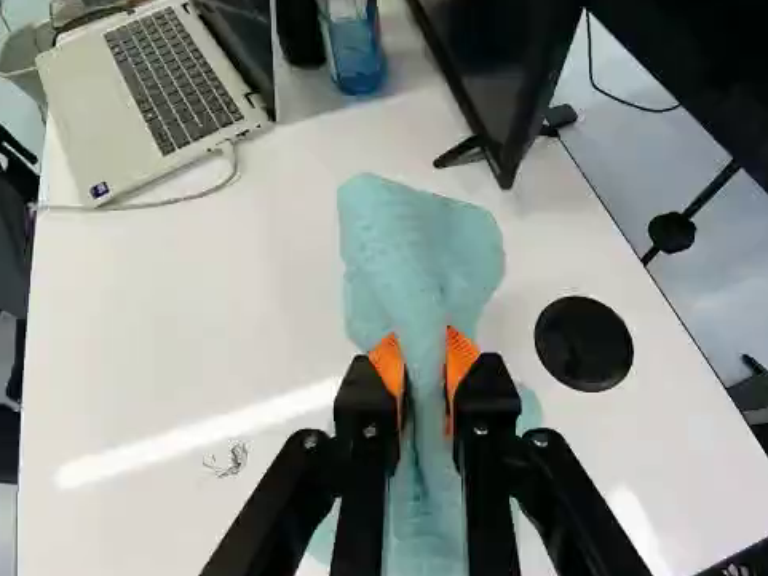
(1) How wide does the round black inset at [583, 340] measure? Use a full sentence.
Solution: The span of the round black inset at [583, 340] from edge to edge is 8.8 cm.
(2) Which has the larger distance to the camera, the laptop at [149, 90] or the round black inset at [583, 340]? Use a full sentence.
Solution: Between the round black inset at [583, 340] and the laptop at [149, 90], the one that lies farther from the camera is the laptop.
